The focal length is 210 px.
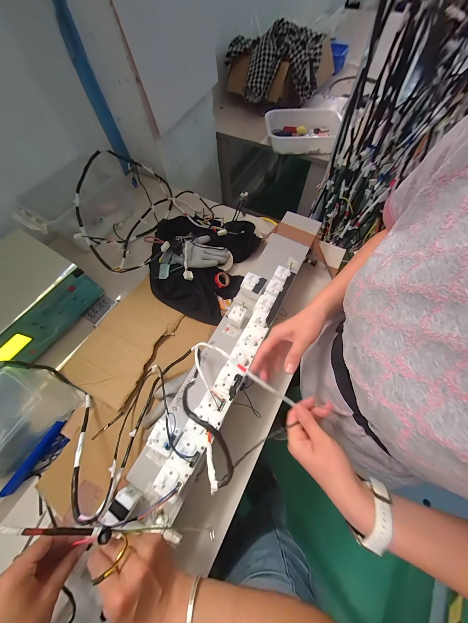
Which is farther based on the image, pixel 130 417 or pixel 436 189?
pixel 130 417

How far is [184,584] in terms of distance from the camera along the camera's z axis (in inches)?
10.94

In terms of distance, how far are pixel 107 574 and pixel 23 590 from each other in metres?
0.082

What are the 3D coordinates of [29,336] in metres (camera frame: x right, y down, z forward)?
(-0.491, 0.060, 0.509)

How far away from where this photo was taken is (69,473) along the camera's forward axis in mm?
443

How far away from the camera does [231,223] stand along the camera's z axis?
2.347ft

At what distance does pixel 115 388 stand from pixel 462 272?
0.596 metres

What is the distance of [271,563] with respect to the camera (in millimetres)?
411

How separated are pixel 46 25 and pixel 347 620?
2.272 metres

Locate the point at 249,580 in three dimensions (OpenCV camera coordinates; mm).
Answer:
(27, 474, 373)

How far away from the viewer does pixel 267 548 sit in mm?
445

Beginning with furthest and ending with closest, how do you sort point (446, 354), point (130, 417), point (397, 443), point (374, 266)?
point (130, 417)
point (374, 266)
point (397, 443)
point (446, 354)

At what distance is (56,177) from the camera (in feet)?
2.305

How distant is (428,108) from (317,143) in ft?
1.604

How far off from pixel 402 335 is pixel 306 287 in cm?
43.8

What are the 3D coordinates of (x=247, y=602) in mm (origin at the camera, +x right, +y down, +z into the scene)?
(16, 364, 264)

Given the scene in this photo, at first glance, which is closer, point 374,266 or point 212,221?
point 374,266

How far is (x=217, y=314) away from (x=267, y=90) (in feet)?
3.935

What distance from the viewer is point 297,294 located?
0.640 meters

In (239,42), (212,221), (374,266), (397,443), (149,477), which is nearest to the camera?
(397,443)

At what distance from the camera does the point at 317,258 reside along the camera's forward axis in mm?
630

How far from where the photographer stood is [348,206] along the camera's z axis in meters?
0.688

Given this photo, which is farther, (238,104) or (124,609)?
(238,104)
